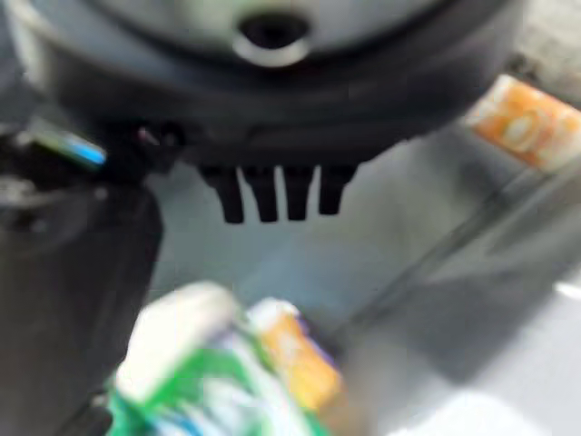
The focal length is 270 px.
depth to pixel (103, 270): 6.0 cm
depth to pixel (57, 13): 4.1 cm
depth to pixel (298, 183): 10.4 cm
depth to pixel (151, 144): 6.1 cm
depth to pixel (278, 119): 5.3 cm
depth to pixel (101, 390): 8.7 cm
